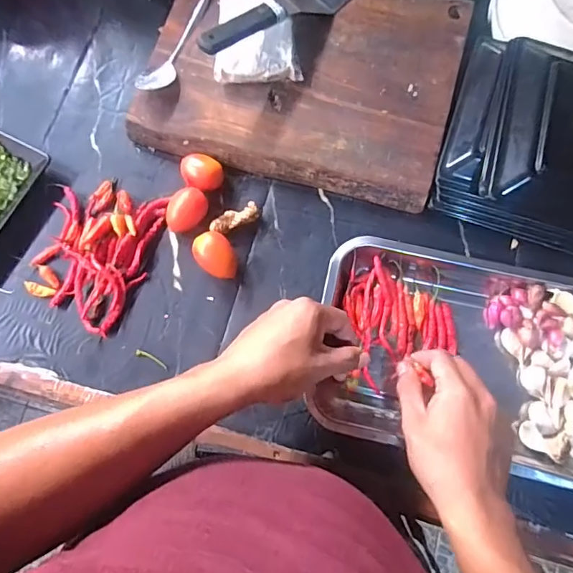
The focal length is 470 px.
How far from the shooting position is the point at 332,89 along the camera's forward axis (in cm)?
54.6

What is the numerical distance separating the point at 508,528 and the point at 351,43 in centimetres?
52.9

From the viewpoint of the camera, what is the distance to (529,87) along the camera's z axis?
0.466 meters

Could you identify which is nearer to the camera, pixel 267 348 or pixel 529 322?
pixel 267 348

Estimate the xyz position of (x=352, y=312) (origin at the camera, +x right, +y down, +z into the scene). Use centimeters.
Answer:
(7.3, 2.7, 51.9)

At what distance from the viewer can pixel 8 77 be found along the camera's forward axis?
2.018ft

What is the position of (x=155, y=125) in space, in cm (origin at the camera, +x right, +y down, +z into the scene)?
(-15.8, -19.4, 55.3)

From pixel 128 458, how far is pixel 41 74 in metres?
0.530

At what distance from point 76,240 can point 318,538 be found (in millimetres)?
419

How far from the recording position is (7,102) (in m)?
0.607

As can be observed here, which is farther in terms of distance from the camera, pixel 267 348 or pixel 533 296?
pixel 533 296

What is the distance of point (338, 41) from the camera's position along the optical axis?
0.558 meters

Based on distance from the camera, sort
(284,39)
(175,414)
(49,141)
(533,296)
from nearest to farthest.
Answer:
(175,414)
(533,296)
(284,39)
(49,141)

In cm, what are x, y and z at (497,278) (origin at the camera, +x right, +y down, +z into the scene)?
(23.8, -1.0, 52.6)

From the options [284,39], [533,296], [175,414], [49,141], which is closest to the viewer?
[175,414]

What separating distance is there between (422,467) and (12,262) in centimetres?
49.7

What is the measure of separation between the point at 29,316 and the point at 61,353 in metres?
0.060

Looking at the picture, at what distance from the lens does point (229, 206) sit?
0.563 m

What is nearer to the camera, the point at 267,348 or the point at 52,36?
the point at 267,348

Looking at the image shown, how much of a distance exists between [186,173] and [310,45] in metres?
0.218

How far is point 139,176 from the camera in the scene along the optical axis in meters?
0.582

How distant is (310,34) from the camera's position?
1.820ft

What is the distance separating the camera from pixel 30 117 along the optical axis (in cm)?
60.0
